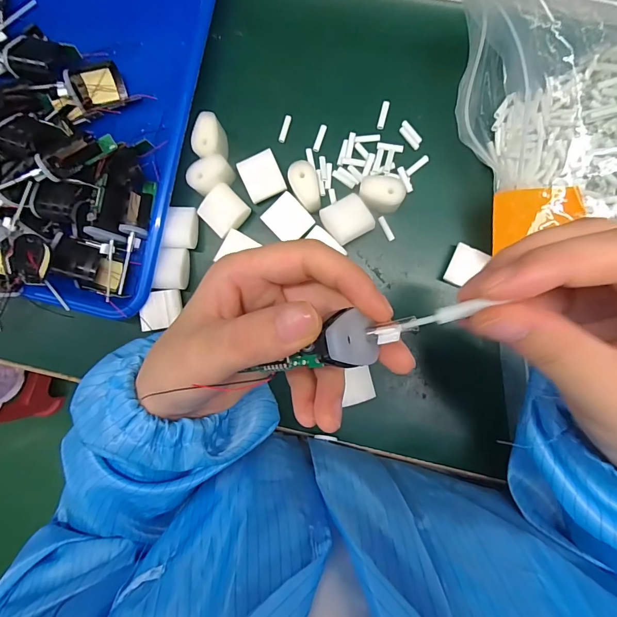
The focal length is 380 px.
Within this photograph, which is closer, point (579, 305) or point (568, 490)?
point (579, 305)

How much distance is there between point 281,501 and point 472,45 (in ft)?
1.091

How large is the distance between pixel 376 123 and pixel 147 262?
0.231m

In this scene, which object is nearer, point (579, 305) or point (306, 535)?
point (579, 305)

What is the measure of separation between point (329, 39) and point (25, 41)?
26.0 centimetres

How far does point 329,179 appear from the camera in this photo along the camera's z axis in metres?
0.334

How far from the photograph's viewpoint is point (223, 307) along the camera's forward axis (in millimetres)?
158

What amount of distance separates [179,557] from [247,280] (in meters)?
0.155

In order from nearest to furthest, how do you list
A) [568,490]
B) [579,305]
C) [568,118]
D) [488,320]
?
[488,320] < [579,305] < [568,490] < [568,118]

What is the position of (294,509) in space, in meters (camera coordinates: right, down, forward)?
(-0.008, 0.114, 0.216)

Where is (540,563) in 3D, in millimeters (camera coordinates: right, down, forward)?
(123, 135, 201)

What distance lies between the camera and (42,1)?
1.135ft

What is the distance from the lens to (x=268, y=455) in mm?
269

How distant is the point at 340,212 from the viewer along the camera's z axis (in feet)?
1.041

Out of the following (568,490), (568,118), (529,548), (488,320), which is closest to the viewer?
(488,320)

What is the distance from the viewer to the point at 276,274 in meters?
0.155

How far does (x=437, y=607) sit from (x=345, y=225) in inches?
9.78

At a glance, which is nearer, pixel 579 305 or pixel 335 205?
pixel 579 305

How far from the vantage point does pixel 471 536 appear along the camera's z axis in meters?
0.212

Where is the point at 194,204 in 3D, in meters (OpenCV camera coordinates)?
(-0.101, -0.092, 0.334)

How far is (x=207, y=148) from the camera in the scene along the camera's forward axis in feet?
1.034

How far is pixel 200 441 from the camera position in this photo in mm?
186

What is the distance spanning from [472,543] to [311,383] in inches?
5.44
